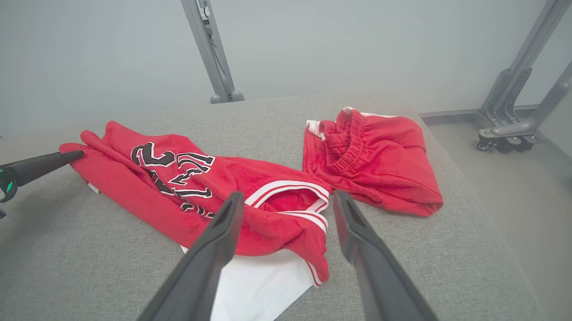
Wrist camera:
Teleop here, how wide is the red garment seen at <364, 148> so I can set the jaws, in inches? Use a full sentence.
The width of the red garment seen at <364, 148> is 6.4 inches.
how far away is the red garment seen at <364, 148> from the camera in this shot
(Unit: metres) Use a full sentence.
The estimated depth of the red garment seen at <364, 148> from the camera is 0.278 metres.
